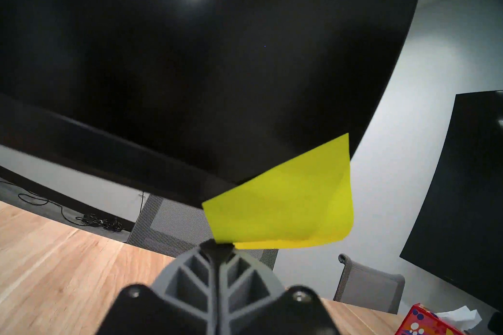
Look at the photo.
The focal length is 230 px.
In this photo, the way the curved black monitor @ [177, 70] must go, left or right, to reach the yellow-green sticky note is right.
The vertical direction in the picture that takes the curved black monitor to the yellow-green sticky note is down.
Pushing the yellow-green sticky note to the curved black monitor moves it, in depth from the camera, closer
